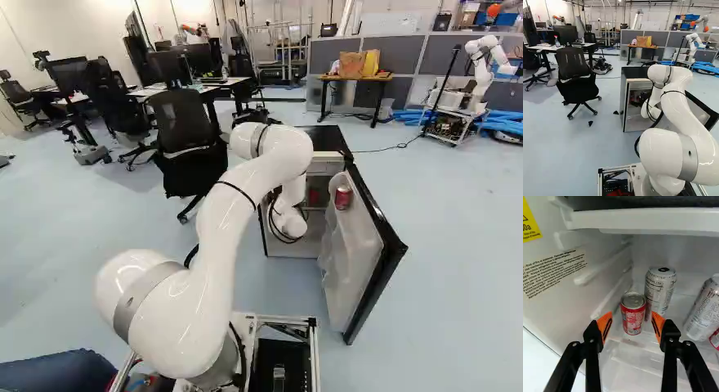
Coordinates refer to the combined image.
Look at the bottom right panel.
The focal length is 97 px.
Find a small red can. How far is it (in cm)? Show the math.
Position in the image: (633, 313)
Edge pixels: (621, 313), (644, 313)
Apparent size = 644 - 621 = 23 px
Physical size ≈ 5.2 cm
Depth = focal length · physical size / apparent size = 97 · 5.2 / 23 = 21.9 cm
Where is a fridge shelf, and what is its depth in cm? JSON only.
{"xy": [669, 222], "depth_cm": 8.8}
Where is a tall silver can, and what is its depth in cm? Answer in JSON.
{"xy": [659, 290], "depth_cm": 20.1}
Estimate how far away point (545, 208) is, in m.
0.093
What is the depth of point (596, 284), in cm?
20.0
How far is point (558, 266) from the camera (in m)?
0.119
